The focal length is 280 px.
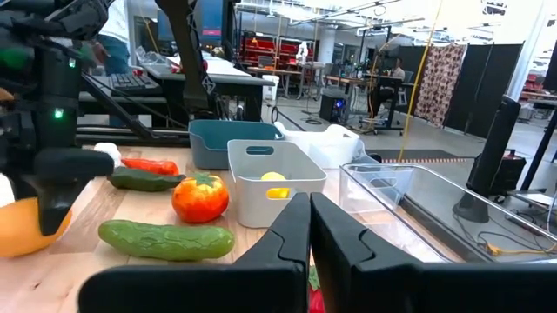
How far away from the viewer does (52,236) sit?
0.317m

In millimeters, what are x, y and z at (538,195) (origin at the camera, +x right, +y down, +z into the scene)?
(2426, 360, 2656)

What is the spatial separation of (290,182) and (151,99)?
888mm

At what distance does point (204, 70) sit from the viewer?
2.125 feet

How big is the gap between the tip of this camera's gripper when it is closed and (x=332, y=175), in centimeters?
54.7

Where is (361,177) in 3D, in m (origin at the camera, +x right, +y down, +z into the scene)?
(0.130, 0.034, 0.462)

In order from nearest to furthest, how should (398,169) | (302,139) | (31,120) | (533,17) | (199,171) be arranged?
(31,120), (398,169), (199,171), (302,139), (533,17)

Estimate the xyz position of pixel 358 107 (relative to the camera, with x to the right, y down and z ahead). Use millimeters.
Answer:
(1308, -848, 4842)

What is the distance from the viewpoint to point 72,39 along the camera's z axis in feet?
1.019

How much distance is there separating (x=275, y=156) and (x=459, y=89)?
510.0 cm

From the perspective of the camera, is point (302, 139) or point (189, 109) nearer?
point (302, 139)

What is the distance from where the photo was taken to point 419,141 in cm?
433.5

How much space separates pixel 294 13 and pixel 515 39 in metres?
3.196

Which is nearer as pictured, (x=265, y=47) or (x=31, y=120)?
(x=31, y=120)

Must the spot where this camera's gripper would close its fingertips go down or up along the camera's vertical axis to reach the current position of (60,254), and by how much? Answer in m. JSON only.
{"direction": "down", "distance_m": 0.089}

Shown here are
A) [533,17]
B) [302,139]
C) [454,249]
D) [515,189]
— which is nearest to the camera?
[454,249]

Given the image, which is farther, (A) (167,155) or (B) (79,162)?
(A) (167,155)

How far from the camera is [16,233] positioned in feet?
0.964

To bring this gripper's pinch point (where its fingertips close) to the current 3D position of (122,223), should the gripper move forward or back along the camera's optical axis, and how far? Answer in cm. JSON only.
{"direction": "forward", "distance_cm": 21.7}

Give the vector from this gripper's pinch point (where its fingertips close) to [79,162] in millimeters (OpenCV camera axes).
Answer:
(-216, -13, 177)

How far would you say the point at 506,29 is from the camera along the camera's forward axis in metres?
3.906

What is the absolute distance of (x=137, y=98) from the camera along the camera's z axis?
107.1 centimetres

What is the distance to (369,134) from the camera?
435.2cm

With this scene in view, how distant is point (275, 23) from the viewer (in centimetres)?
469.7

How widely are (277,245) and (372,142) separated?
407.2 cm

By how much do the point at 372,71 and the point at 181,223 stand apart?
4437 mm

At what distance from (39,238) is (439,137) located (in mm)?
5255
